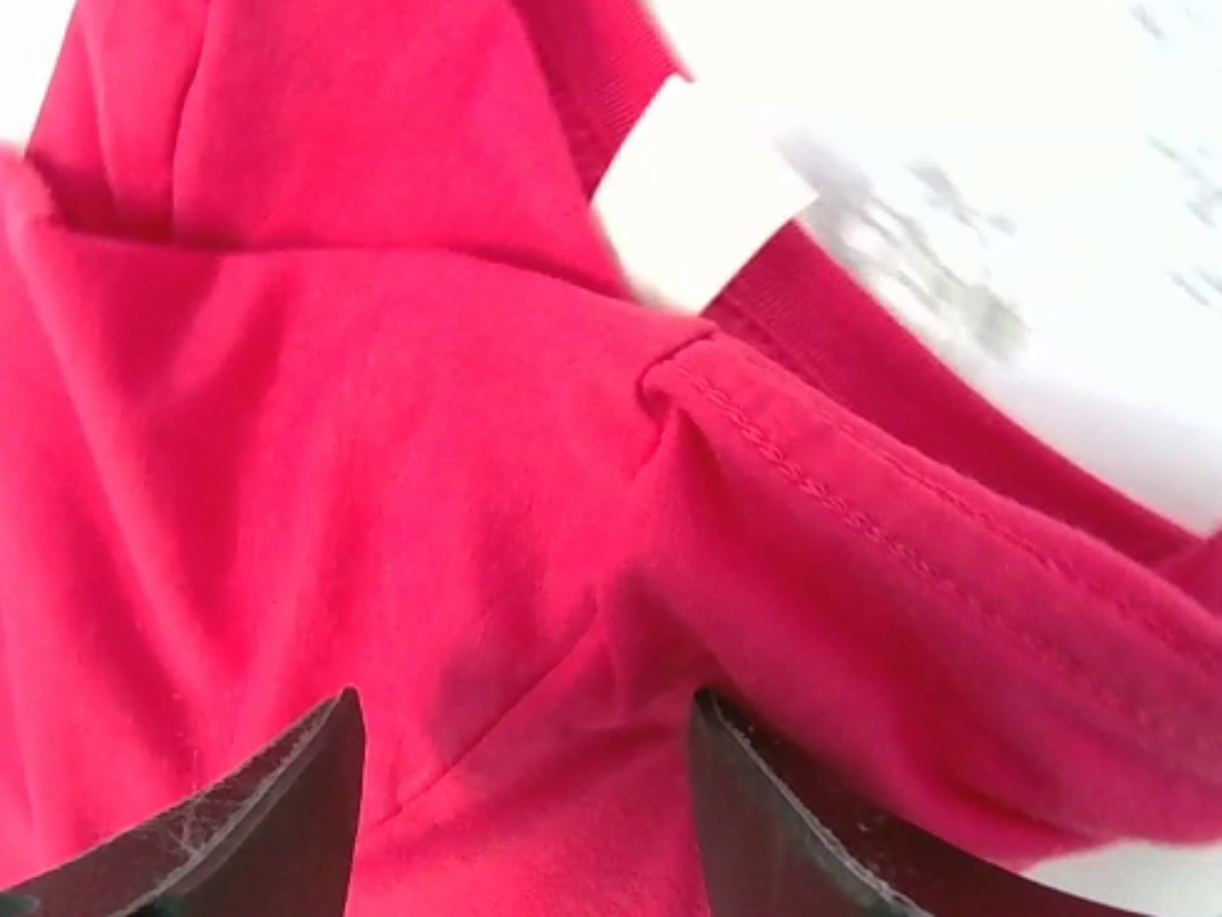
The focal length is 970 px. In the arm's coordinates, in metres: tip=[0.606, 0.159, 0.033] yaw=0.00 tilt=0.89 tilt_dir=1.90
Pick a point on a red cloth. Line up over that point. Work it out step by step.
Red cloth: at (368, 485)
Spot straight below the gripper: (540, 714)
Gap right in the picture ≈ -0.032 m
Gap up in the picture ≈ 0.037 m
Picture right, in the arm's axes = (cos(yaw), sin(yaw)) = (cos(0.00), sin(0.00)) = (1.000, 0.000)
Picture up, in the arm's axes = (-sin(yaw), cos(yaw)) = (0.000, 1.000)
Move = gap right × picture right + gap up × picture up = -0.032 × (1.000, 0.000) + 0.037 × (0.000, 1.000) = (-0.032, 0.037) m
New position = tip + move = (0.606, 0.159) + (-0.032, 0.037) = (0.574, 0.196) m
Distance to move = √((-0.032)² + 0.037²) = 0.049 m
Lined up already (within 0.02 m)? 0.049 ≥ 0.02, so no
